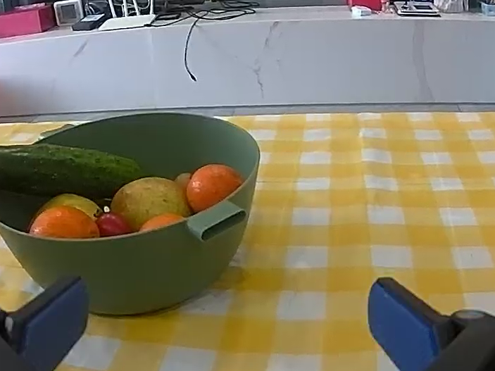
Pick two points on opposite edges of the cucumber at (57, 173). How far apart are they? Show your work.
Actual span ≈ 3.7 cm
Opposite edges: (54, 195), (61, 146)
Apparent span = sqrt((61 - 54)^2 + (195 - 146)^2) = 49 px
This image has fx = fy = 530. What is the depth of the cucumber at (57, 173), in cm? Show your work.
Depth = focal length * actual span / apparent span = 530 * 3.7 / 49 = 40.0 cm
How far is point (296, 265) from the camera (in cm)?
37.1
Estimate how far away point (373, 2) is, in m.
1.770
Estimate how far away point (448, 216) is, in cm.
40.7
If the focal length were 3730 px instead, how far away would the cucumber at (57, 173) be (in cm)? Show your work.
Depth = focal length * actual span / apparent span = 3730 * 3.7 / 49 = 281.7 cm
